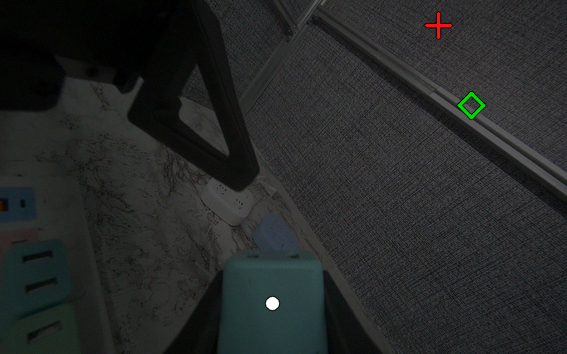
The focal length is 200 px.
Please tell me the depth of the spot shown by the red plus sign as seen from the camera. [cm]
52.4 centimeters.

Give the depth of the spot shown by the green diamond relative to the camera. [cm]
47.5 centimeters.

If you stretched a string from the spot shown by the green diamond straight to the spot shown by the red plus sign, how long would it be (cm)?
22.2 centimeters.

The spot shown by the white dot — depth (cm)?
7.3 centimeters.

